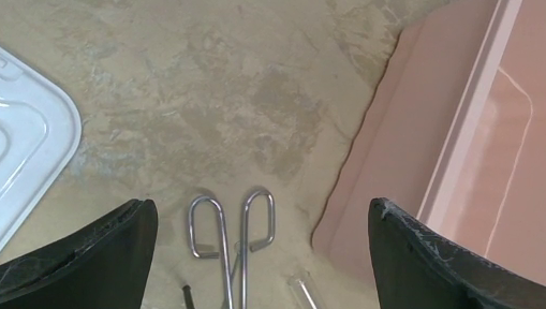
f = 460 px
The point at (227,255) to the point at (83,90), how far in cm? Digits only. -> 16
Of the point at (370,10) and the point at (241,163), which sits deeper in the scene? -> point at (370,10)
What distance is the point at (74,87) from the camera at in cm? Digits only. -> 31
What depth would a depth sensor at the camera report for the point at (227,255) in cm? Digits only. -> 37
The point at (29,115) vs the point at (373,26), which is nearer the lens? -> point at (29,115)
